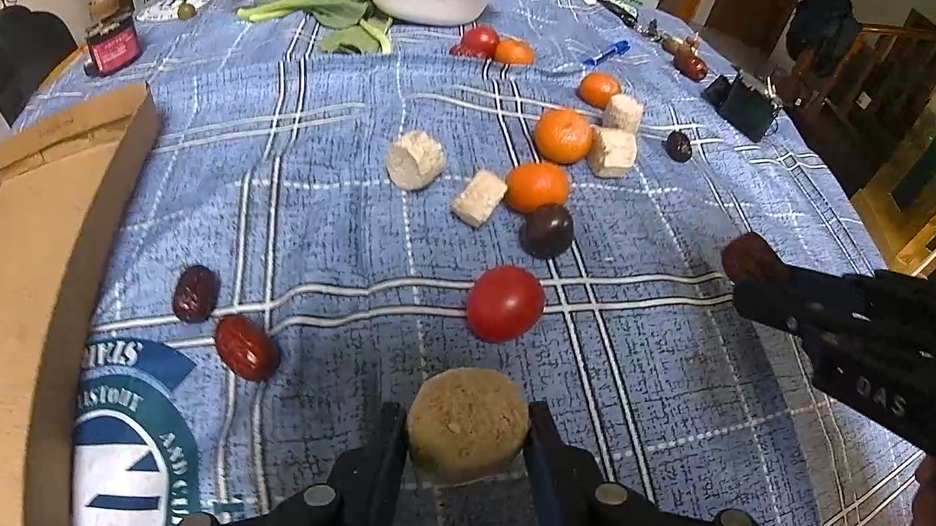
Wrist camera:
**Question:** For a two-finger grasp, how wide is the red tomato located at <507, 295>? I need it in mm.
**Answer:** Best guess: 33 mm.

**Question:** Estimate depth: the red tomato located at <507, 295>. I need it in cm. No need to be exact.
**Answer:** About 16 cm.

